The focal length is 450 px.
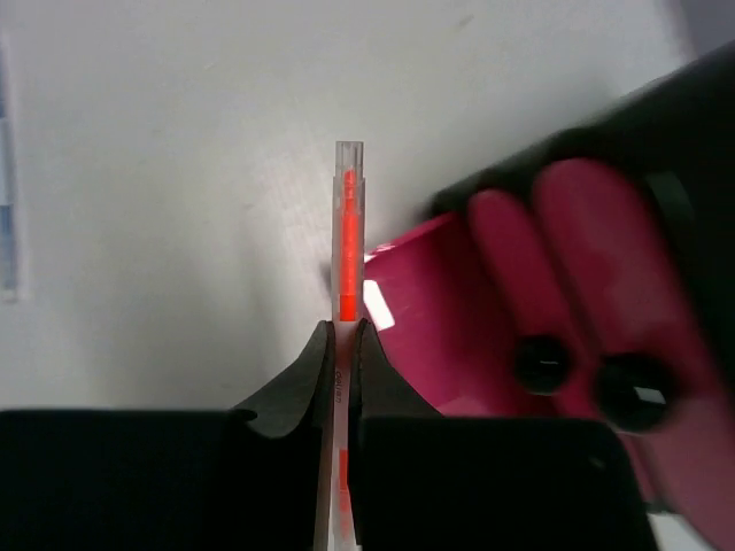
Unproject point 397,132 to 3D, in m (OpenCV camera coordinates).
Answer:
(0.020, -0.102, 0.305)

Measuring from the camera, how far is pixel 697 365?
0.149 meters

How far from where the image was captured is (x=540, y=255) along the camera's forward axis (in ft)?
0.657

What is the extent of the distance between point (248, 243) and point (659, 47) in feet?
1.156

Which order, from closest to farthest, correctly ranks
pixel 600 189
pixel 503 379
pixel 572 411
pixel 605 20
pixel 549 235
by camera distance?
pixel 600 189 < pixel 549 235 < pixel 572 411 < pixel 503 379 < pixel 605 20

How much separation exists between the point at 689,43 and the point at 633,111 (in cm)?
30.2

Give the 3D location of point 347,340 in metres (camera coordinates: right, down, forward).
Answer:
(-0.006, 0.017, 0.135)

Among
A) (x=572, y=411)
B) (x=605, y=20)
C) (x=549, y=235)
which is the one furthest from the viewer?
(x=605, y=20)

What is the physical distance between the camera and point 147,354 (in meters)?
0.271

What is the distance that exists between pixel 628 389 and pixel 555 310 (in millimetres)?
55

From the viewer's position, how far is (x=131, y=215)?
268 mm

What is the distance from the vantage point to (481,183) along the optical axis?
0.219m

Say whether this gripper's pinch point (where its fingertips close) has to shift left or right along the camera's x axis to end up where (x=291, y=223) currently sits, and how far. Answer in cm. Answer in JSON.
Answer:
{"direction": "left", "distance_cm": 4.3}

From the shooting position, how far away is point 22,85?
0.254 meters

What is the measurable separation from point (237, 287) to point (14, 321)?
0.411 ft

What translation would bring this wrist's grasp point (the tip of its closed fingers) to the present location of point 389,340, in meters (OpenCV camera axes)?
(0.021, 0.021, 0.144)

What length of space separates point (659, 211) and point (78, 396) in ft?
0.992

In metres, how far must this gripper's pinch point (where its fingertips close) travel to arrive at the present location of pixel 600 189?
0.097

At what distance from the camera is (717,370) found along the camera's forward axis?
0.145 meters

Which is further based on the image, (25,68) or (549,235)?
(25,68)

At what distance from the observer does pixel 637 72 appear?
0.347 m

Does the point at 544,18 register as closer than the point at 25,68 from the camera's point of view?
No

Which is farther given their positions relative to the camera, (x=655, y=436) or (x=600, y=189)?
(x=655, y=436)

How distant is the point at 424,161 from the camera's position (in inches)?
12.19

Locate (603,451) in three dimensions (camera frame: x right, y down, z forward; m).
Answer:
(0.017, 0.012, 0.032)

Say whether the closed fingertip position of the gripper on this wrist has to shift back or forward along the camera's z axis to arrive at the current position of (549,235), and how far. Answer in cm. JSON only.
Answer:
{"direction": "forward", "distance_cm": 3.7}

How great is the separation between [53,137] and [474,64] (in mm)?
274
